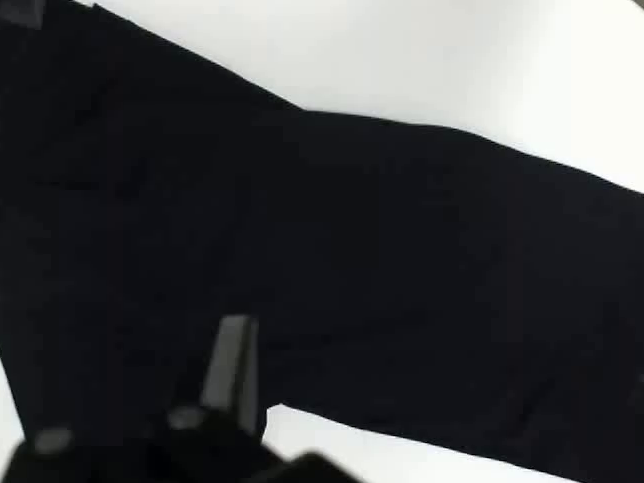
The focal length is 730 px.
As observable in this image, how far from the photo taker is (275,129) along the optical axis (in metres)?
0.527

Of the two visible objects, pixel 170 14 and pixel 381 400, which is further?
pixel 381 400

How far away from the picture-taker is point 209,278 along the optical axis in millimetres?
555

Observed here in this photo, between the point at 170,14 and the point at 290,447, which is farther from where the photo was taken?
the point at 290,447

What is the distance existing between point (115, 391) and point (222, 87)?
25.5cm

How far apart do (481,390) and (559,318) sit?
3.47 inches

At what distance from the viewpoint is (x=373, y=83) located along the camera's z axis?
537mm

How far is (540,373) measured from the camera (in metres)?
0.617

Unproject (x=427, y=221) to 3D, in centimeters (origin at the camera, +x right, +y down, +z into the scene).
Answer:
(8.1, -1.5, 56.3)

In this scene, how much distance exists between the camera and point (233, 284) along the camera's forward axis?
55.9 cm

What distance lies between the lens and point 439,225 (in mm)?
566

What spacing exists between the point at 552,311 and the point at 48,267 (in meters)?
0.402

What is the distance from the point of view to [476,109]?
1.809 ft

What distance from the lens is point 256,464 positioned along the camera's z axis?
103 millimetres

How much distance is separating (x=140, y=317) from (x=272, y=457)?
0.476 m

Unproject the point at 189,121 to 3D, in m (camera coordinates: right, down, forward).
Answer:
(-0.093, -0.084, 0.516)

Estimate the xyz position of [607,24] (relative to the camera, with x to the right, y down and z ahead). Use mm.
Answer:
(207, -158, 540)

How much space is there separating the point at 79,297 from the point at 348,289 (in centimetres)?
20.7

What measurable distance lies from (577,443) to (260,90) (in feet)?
1.322

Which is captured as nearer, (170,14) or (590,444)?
(170,14)

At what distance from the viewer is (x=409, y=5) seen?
0.522m
